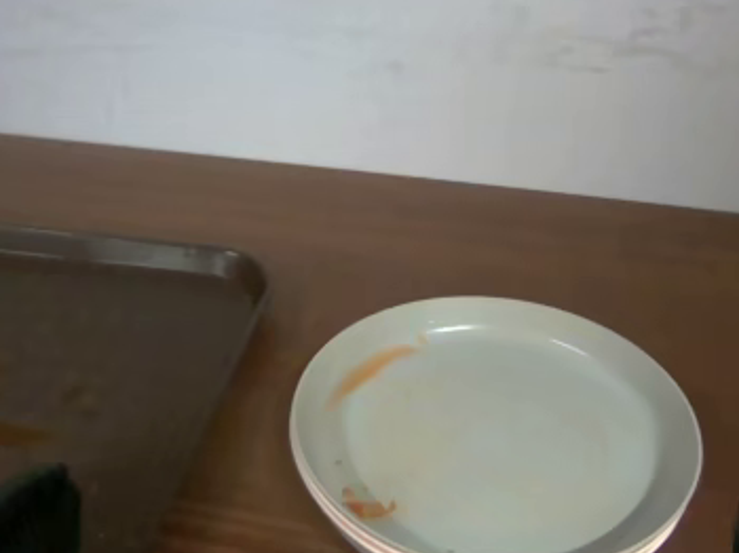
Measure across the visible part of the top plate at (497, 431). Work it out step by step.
True size: about 18.9 cm
Opposite edges: (294, 436), (697, 436)
Size in the image = 697 - 294 = 403 px
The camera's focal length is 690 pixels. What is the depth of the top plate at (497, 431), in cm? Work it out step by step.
Depth = focal length * true size / size in the image = 690 * 18.9 / 403 = 32.4 cm
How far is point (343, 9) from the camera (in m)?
0.561
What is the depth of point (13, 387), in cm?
34.9
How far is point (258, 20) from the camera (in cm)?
57.4
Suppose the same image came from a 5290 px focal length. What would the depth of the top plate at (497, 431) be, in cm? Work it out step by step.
Depth = focal length * true size / size in the image = 5290 * 18.9 / 403 = 248.1 cm
